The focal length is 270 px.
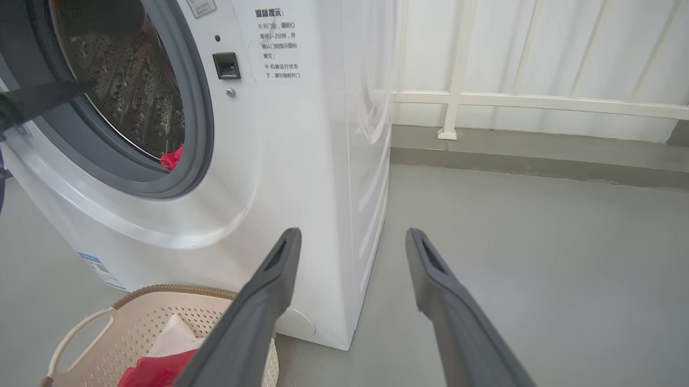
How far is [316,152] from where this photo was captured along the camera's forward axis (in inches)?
8.79

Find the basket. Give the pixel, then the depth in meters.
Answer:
(172, 291), 0.416 meters

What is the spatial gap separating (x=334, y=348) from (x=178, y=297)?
0.878ft

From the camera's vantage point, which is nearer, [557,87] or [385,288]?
[385,288]

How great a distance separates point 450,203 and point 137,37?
849mm

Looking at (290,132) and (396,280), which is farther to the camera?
(396,280)

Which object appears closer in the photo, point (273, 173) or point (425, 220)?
point (273, 173)

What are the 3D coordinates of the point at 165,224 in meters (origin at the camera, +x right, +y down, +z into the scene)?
(-0.264, 0.048, 0.384)

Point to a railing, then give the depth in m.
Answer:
(538,99), 0.824 m

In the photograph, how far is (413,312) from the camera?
496mm

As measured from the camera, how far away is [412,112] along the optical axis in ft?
3.329

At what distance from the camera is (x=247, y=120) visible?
24.4 centimetres

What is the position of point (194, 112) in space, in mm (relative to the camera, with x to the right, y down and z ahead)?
(-146, -78, 254)

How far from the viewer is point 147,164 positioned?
403 millimetres

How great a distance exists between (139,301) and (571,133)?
1365 millimetres

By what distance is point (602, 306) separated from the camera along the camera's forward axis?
18.50 inches

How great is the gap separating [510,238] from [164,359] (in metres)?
0.718

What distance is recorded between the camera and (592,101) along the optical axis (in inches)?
30.98

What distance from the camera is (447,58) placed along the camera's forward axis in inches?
33.72
